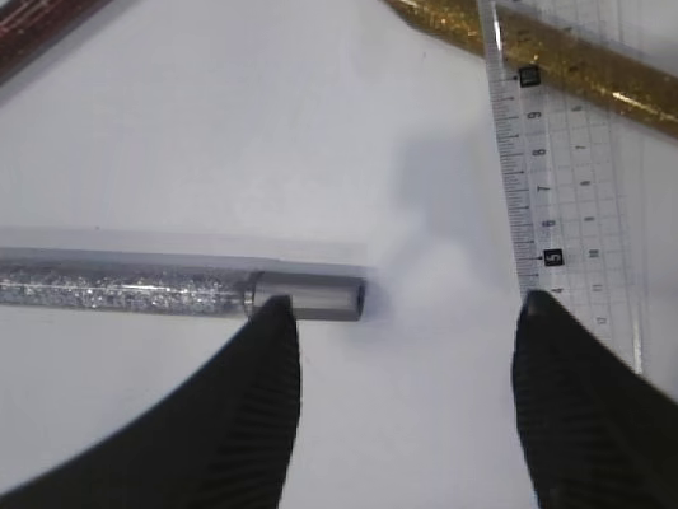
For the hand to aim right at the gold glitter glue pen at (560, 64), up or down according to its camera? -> up
